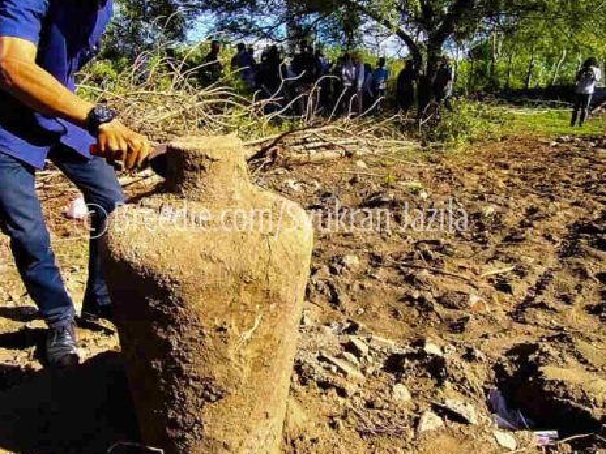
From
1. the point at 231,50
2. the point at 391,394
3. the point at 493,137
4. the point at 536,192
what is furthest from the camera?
the point at 231,50

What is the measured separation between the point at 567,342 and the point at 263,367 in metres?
1.76

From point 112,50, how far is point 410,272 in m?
10.1

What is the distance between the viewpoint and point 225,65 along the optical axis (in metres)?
10.0

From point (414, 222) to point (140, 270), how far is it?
3.53 metres

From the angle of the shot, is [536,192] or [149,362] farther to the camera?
[536,192]

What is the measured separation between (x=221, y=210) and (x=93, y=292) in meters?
1.31

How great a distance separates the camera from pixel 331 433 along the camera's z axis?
1772 mm

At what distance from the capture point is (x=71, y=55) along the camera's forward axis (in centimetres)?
198

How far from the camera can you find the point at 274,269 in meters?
1.36

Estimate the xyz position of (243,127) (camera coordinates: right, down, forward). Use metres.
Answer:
(-0.65, -1.08, 5.93)

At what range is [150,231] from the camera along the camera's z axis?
1.33 meters

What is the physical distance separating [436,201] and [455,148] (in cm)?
306

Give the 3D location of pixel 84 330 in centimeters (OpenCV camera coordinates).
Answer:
(-100, 47, 246)

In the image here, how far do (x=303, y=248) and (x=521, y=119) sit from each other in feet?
37.2

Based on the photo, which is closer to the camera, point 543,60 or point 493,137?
point 493,137

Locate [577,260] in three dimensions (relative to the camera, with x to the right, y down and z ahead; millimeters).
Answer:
(1768, 214, 3681)

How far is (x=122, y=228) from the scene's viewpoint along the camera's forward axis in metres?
1.35

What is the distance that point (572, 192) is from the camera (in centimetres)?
540

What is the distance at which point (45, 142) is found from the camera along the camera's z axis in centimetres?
203

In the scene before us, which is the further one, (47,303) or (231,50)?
(231,50)

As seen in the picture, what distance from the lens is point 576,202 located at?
5000 millimetres

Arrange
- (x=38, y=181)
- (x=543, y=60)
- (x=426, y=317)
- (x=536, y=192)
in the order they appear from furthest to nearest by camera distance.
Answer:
(x=543, y=60) → (x=536, y=192) → (x=38, y=181) → (x=426, y=317)
